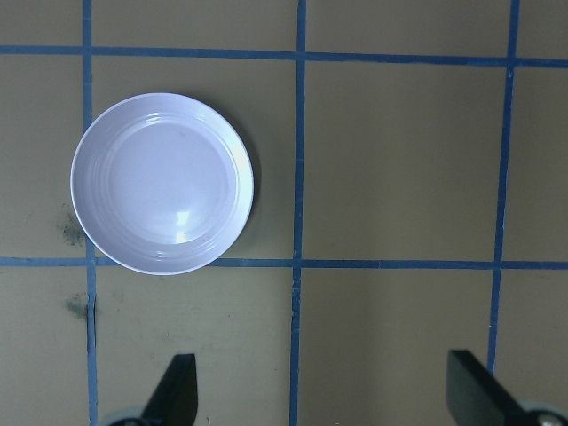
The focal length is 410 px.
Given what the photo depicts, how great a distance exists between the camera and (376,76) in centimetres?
47.4

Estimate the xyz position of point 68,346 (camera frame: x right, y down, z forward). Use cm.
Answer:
(-26.3, 16.2, 48.8)

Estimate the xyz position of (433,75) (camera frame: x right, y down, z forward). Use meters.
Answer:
(0.168, -0.156, 0.476)

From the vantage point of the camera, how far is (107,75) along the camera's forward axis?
466mm

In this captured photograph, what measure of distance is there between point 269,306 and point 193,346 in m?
0.103

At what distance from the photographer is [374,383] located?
1.645ft

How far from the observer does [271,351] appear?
0.495 metres

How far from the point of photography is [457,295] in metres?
0.496

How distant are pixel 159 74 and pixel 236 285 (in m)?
0.260

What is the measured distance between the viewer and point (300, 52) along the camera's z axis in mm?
470

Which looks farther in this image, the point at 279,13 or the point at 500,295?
the point at 500,295

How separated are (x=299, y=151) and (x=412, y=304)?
22.9cm

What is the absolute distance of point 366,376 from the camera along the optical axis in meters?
0.500

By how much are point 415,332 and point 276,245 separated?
0.656ft

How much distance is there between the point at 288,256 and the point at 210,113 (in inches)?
7.33

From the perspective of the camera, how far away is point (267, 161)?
47.8 centimetres

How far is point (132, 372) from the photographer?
492mm

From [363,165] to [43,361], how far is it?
0.447 m

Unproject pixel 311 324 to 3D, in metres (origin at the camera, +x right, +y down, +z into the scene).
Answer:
(0.028, 0.137, 0.494)

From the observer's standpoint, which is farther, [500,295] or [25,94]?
[500,295]
